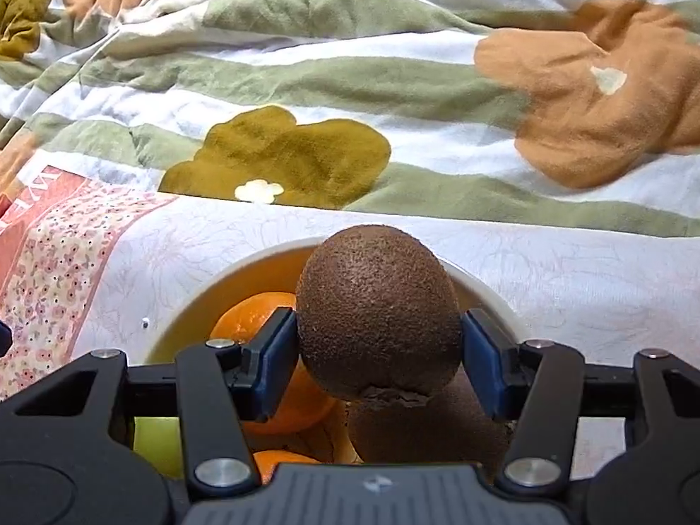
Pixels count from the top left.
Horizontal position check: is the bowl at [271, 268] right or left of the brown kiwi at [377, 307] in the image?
Left.
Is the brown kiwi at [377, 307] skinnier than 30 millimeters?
No.
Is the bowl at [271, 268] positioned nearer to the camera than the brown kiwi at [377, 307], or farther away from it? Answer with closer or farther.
Farther.
